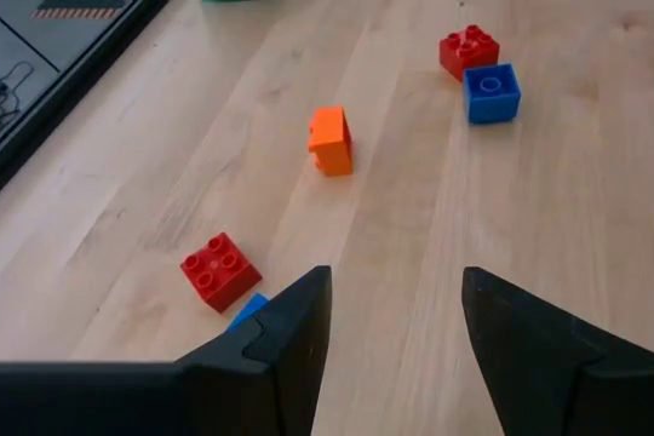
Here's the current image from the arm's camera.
To fit around the red block located at (222, 269), the fingers should spread 3.1 centimeters.
The depth of the red block located at (222, 269) is 21.8 centimeters.
Going straight from the orange block located at (331, 138) to the red block located at (222, 269) covers 10.0 centimeters.
